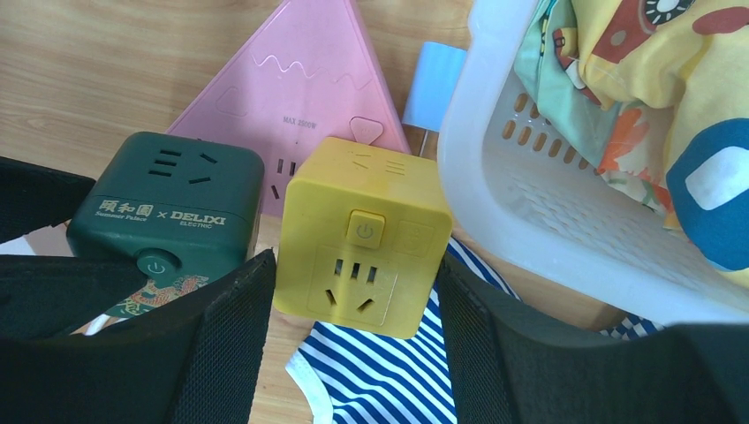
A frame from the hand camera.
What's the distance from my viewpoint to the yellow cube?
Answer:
Approximately 127 mm.
